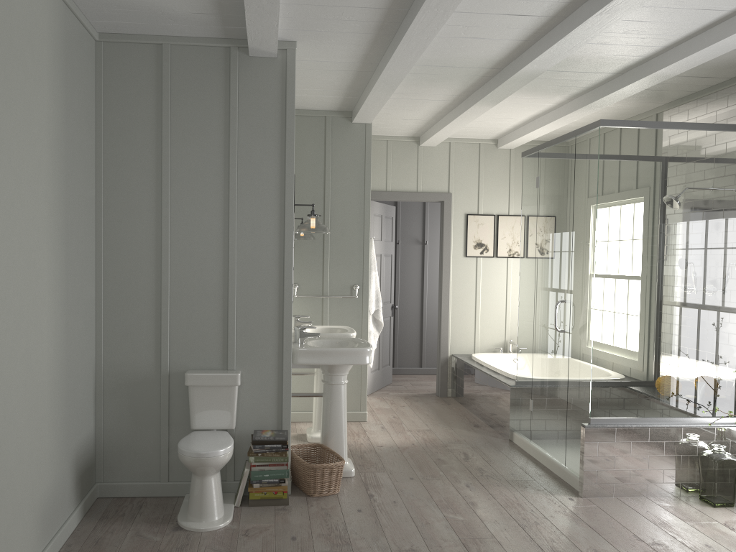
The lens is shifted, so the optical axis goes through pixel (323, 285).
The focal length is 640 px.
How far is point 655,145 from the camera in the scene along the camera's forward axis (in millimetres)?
3964

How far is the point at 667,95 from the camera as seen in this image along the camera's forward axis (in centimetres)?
494

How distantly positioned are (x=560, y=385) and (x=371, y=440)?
157cm

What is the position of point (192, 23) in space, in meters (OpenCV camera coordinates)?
(-0.73, -1.47, 3.56)

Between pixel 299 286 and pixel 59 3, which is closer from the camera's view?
pixel 59 3

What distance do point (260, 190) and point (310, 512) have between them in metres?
1.93

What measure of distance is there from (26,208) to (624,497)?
12.5 feet

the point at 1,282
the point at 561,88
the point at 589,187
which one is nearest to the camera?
the point at 1,282

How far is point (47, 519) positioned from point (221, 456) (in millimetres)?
891

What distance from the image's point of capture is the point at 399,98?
517 centimetres

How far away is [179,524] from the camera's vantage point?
11.4 feet

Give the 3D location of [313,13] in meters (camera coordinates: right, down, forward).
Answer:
(-0.05, -1.45, 3.39)

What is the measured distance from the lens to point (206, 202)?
3842 mm

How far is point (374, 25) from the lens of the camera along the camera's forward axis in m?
3.55

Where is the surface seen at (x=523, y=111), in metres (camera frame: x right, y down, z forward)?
(1.75, -1.52, 5.54)

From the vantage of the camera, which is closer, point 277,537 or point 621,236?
point 277,537

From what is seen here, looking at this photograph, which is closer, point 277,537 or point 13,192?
point 13,192

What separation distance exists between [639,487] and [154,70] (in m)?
3.95

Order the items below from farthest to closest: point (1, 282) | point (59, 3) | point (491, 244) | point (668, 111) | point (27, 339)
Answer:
point (491, 244) > point (668, 111) > point (59, 3) > point (27, 339) > point (1, 282)

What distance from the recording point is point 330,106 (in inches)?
215

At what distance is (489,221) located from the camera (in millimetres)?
6826

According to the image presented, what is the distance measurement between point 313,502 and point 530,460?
1829mm

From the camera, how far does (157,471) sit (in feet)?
12.8
